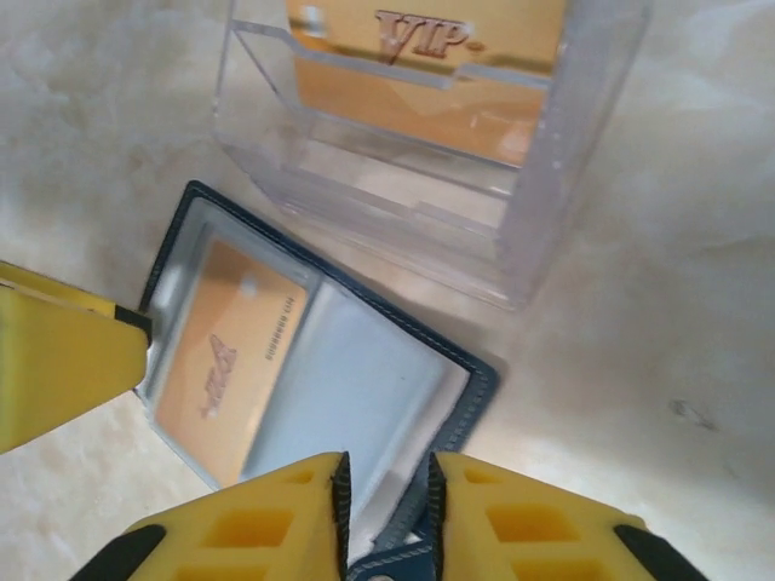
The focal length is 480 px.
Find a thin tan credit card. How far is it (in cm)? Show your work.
Location: (246, 309)
Edge pixels: (188, 453), (262, 262)
Span in the image = √((262 − 188)² + (453 − 262)²) = 205 px
True span ≈ 8.4 cm
Depth = focal length × true span / span in the image = 480 × 8.4 / 205 = 19.7 cm
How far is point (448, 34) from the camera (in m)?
0.120
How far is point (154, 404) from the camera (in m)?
0.204
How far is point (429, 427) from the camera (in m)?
0.159
